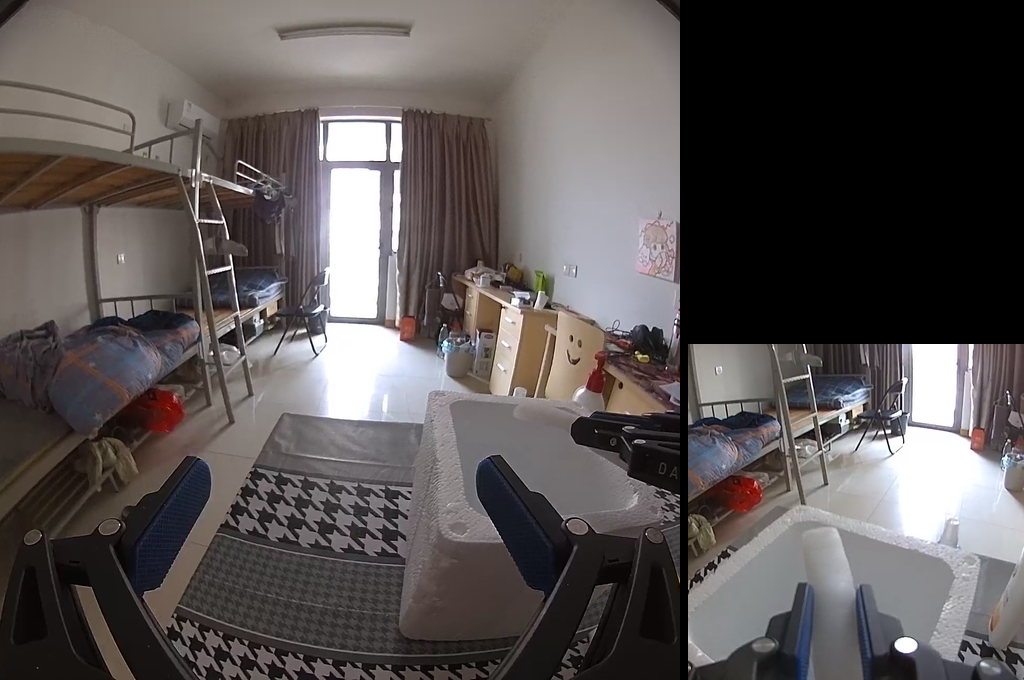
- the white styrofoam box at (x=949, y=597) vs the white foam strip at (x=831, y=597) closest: the white foam strip
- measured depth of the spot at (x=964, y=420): 3413 millimetres
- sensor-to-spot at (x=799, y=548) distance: 249 millimetres
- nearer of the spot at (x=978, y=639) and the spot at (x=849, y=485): the spot at (x=978, y=639)
